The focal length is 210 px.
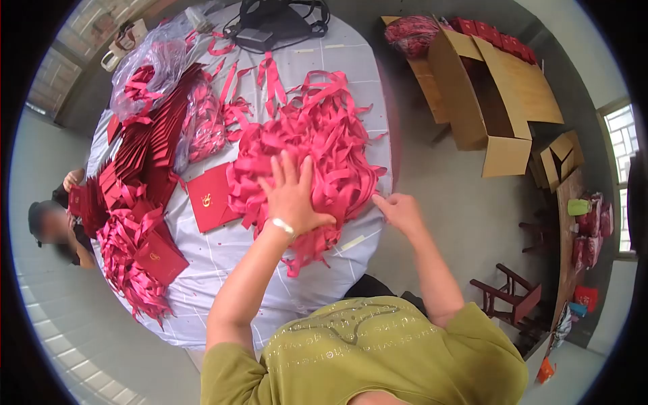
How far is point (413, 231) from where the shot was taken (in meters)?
0.372

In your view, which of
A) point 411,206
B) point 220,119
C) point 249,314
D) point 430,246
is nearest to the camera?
point 249,314

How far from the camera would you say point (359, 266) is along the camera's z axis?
46.0 cm

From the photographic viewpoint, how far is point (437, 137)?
1.304 metres

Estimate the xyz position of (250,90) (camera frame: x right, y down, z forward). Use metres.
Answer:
(-0.215, -0.316, 0.479)

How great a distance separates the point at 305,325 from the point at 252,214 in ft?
0.772

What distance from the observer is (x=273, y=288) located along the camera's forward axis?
0.449 meters

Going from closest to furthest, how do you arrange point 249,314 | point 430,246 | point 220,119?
point 249,314 < point 430,246 < point 220,119

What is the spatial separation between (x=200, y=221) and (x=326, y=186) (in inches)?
13.16

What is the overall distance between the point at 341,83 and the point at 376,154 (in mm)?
207

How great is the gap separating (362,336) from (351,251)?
0.766ft

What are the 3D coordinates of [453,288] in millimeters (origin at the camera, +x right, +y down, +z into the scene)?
(248, 167, 336)

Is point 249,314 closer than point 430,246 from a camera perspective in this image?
Yes

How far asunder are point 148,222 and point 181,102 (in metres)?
0.333

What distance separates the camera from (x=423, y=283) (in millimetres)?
373

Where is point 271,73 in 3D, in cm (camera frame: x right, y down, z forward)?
(-16.4, -37.6, 49.1)

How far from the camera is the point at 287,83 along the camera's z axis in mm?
491

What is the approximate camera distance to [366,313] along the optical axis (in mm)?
271

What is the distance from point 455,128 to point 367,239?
78.0 cm

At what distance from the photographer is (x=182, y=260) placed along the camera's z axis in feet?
1.467

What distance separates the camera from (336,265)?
18.21 inches
